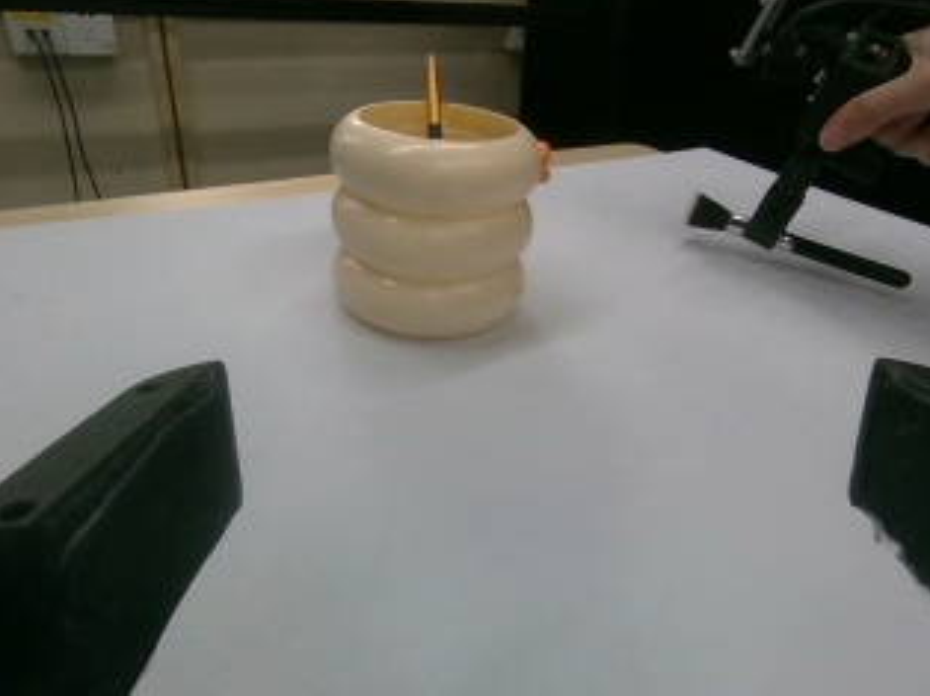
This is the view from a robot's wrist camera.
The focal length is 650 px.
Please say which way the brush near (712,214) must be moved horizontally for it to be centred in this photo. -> Left
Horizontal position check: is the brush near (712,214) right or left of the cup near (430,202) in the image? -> Right
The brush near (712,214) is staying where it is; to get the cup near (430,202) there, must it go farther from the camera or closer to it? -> Farther
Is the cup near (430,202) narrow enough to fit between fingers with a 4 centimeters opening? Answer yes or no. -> No
